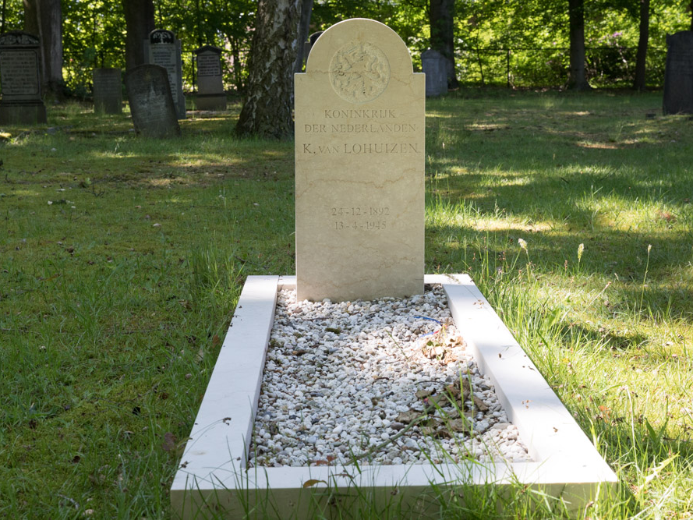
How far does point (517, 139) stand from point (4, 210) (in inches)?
316

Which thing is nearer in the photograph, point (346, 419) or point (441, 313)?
point (346, 419)

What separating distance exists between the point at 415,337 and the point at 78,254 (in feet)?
9.56

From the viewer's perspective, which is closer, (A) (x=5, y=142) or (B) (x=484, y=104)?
(A) (x=5, y=142)

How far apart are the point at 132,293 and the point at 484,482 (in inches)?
115

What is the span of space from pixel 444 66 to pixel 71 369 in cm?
2101

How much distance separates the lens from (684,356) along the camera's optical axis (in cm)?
328

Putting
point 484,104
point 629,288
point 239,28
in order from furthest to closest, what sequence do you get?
point 239,28, point 484,104, point 629,288

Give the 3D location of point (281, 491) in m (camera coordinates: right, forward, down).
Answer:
(-0.20, 2.08, 0.70)

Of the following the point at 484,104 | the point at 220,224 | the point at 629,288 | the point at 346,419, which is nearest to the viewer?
the point at 346,419

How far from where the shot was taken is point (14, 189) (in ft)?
25.0

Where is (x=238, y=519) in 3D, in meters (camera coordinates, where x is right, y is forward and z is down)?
(-0.32, 2.07, 0.78)

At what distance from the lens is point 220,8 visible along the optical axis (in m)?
28.7

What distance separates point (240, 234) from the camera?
594 centimetres

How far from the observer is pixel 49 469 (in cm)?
251

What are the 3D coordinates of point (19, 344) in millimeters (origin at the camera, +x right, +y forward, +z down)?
(-1641, 3459, 422)

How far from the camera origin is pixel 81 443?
2.71 m

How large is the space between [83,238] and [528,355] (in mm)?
4034

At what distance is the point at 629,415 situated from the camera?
271 centimetres

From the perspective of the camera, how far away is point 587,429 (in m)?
2.63

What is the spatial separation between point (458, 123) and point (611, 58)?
66.3ft

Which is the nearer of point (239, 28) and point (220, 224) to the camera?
point (220, 224)

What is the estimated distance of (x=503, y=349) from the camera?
10.5 feet
